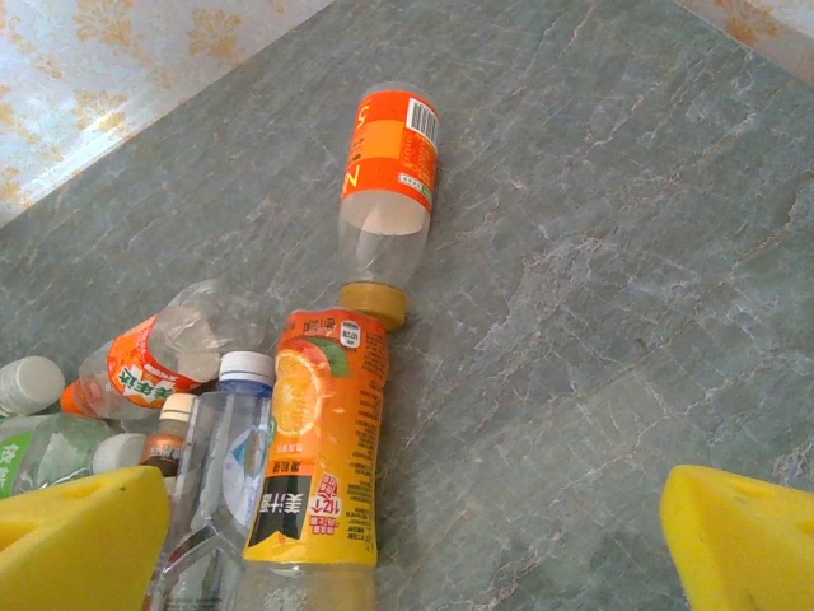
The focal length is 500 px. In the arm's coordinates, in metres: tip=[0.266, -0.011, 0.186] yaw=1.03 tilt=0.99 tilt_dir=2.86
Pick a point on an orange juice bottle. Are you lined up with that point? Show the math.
Orange juice bottle: pixel (318, 446)
Spot straight below the gripper: (548, 533)
Offset right in the image ≈ -0.094 m
Offset up in the image ≈ 0.038 m
Image right, in the arm's axes = (cos(yaw), sin(yaw)) = (cos(1.03), sin(1.03)) = (0.515, 0.857)
Image up, in the arm's axes = (-sin(yaw), cos(yaw)) = (-0.857, 0.515)
Move = offset right × image right + offset up × image up = -0.094 × (0.515, 0.857) + 0.038 × (-0.857, 0.515) = (-0.081, -0.061) m
Target = tip + move = (0.266, -0.011) + (-0.081, -0.061) = (0.185, -0.072) m
Length of the move = √((-0.081)² + (-0.061)²) = 0.101 m
Lined up (within 0.02 m)? 0.101 ≥ 0.02, so no
